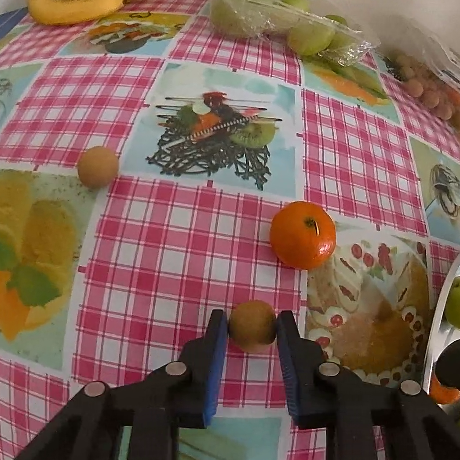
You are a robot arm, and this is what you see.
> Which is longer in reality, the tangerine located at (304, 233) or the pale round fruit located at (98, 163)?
tangerine
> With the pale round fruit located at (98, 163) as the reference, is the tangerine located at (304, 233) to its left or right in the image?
right
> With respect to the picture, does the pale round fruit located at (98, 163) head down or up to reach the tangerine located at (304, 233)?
down
